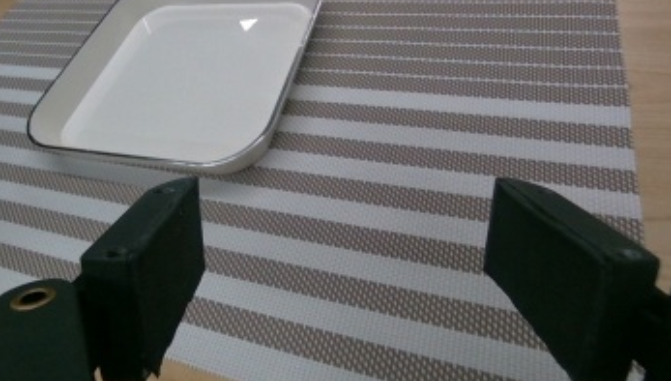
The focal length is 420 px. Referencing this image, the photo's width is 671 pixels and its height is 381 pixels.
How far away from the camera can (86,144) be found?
236mm

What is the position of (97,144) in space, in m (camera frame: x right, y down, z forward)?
(-0.138, -0.027, 0.234)

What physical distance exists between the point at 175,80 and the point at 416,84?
0.146m

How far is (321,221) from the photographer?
7.32 inches

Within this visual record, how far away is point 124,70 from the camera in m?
0.266

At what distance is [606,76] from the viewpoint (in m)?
0.202

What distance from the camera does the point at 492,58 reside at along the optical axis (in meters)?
0.219

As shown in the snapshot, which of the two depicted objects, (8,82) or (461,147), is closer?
(461,147)

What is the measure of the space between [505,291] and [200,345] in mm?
123

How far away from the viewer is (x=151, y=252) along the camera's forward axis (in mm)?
70

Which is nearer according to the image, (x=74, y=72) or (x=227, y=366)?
(x=227, y=366)

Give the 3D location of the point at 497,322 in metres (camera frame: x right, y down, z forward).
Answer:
(0.058, 0.047, 0.154)

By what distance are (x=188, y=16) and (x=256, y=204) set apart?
17.1 centimetres

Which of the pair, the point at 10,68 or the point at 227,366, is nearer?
the point at 227,366

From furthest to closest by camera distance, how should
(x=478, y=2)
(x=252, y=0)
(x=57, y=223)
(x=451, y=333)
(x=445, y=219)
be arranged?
(x=252, y=0) > (x=478, y=2) > (x=57, y=223) > (x=445, y=219) > (x=451, y=333)

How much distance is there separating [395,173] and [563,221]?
4.62 inches

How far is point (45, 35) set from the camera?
307 mm

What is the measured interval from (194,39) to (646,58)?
0.827 feet

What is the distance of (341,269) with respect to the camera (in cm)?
17.3

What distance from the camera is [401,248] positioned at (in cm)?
17.4

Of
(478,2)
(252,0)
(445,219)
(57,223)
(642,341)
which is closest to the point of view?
(642,341)

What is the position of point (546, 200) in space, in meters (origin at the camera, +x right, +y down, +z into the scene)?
(0.041, 0.002, 0.085)

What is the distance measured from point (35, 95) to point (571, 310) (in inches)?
12.67
